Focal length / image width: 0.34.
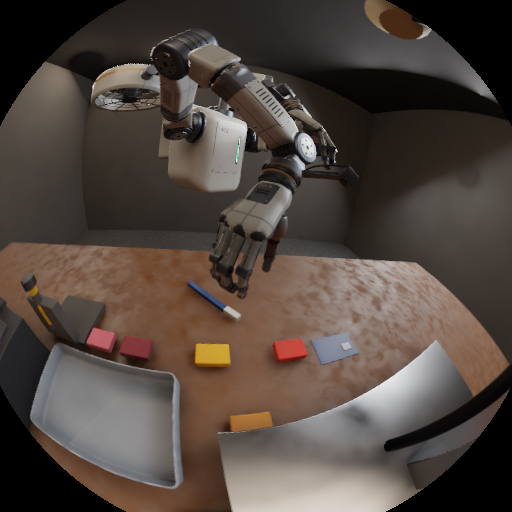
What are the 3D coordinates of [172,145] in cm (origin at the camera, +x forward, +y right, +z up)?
(47.9, -29.7, 39.4)

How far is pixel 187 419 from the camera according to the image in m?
0.129

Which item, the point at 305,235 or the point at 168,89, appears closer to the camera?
the point at 168,89

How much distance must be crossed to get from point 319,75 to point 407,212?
2217 mm

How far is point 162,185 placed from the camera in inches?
79.14

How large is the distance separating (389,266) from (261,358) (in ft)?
2.366

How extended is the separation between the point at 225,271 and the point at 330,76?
110.96 inches

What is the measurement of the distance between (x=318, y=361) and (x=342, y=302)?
18.8cm

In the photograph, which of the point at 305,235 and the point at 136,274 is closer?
the point at 136,274

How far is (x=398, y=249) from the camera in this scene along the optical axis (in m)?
1.803

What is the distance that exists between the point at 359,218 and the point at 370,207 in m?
0.312

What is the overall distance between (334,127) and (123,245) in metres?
3.439

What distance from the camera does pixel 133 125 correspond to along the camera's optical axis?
1458 mm

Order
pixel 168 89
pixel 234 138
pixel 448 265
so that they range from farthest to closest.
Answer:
pixel 448 265 → pixel 234 138 → pixel 168 89

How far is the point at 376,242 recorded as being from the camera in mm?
2216

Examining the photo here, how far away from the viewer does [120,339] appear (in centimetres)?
19.6

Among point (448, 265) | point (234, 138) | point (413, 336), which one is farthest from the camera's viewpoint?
point (448, 265)

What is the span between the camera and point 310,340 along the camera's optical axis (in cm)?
27.0

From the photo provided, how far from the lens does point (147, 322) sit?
0.799 feet

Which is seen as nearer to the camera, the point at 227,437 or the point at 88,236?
the point at 227,437

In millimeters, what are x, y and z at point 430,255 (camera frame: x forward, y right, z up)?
(1297, 2059, 6)

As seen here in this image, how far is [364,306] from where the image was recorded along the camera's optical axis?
0.368 metres

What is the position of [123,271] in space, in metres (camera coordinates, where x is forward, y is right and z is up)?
(0.340, -0.328, -0.038)
